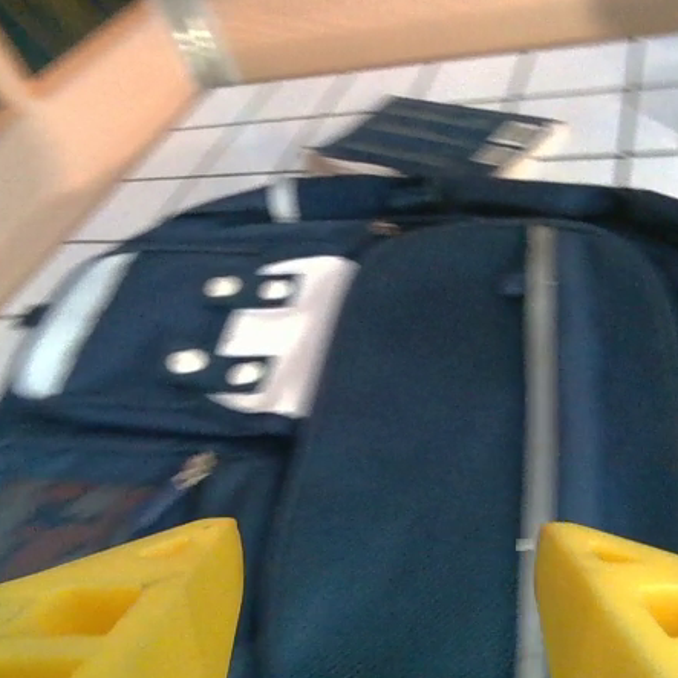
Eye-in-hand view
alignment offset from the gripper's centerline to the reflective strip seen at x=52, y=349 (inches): 7.5 to the left / 3.6 down
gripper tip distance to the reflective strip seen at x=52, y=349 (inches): 12.5
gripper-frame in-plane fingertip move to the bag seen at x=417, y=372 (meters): 0.016 to the right / 0.069 down
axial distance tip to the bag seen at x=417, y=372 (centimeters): 17.6
